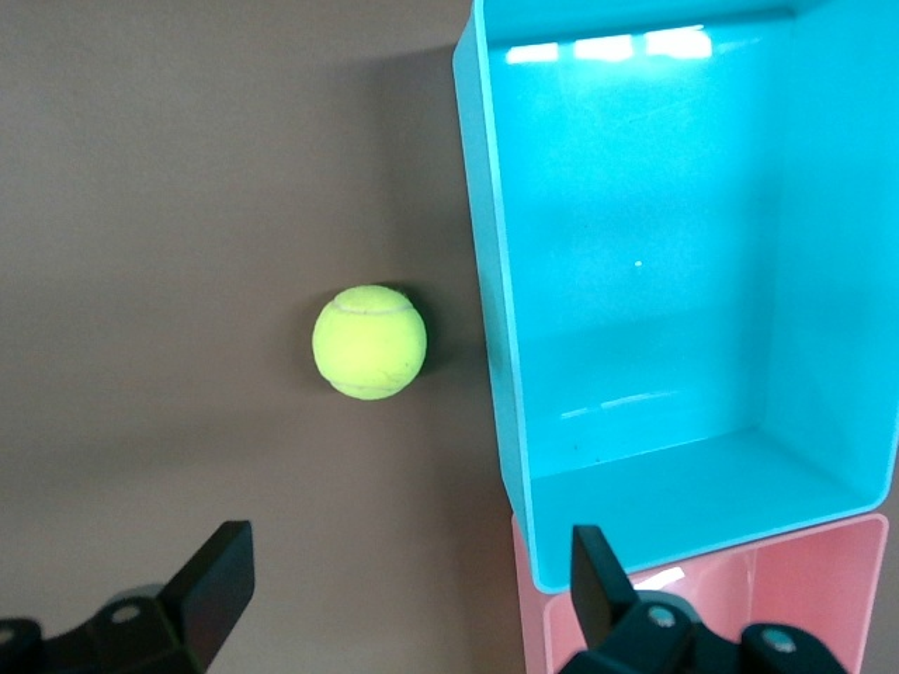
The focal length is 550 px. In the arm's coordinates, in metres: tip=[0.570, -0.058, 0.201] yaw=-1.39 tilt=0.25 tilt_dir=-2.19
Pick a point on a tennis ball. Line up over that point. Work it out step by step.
Tennis ball: at (370, 340)
Where the gripper would land: (384, 373)
Offset right in the image ≈ -0.007 m
Offset up in the image ≈ 0.019 m
Image right, in the arm's axes = (cos(yaw), sin(yaw)) = (cos(-1.39), sin(-1.39)) = (0.180, -0.984)
Image up, in the arm's axes = (-sin(yaw), cos(yaw)) = (0.984, 0.180)
Move = offset right · image right + offset up · image up = -0.007 · (0.180, -0.984) + 0.019 · (0.984, 0.180) = (0.017, 0.010) m
Target = tip + move = (0.570, -0.058) + (0.017, 0.010) = (0.587, -0.048) m
Distance to move = √(0.017² + 0.010²) = 0.01972 m
Lined up before the move (within 0.02 m)? 0.01972 < 0.02, so yes
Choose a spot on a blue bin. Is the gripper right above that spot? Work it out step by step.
Blue bin: at (681, 164)
Where the gripper would land: (384, 373)
Offset right in the image ≈ 0.201 m
Offset up in the image ≈ 0.110 m
Image right, in the arm's axes = (cos(yaw), sin(yaw)) = (cos(-1.39), sin(-1.39)) = (0.180, -0.984)
Image up, in the arm's axes = (-sin(yaw), cos(yaw)) = (0.984, 0.180)
Move = offset right · image right + offset up · image up = 0.201 · (0.180, -0.984) + 0.110 · (0.984, 0.180) = (0.144, -0.178) m
Target = tip + move = (0.570, -0.058) + (0.144, -0.178) = (0.714, -0.236) m
Distance to move = √(0.144² + (-0.178)²) = 0.229 m
Lined up (within 0.02 m)? 0.229 ≥ 0.02, so no
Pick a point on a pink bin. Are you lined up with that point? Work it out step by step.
Pink bin: at (809, 579)
Where the gripper would land: (384, 373)
Offset right in the image ≈ 0.325 m
Offset up in the image ≈ -0.202 m
Image right, in the arm's axes = (cos(yaw), sin(yaw)) = (cos(-1.39), sin(-1.39)) = (0.180, -0.984)
Image up, in the arm's axes = (-sin(yaw), cos(yaw)) = (0.984, 0.180)
Move = offset right · image right + offset up · image up = 0.325 · (0.180, -0.984) + (-0.202) · (0.984, 0.180) = (-0.140, -0.356) m
Target = tip + move = (0.570, -0.058) + (-0.140, -0.356) = (0.430, -0.414) m
Distance to move = √((-0.140)² + (-0.356)²) = 0.383 m
Lined up (within 0.02 m)? 0.383 ≥ 0.02, so no
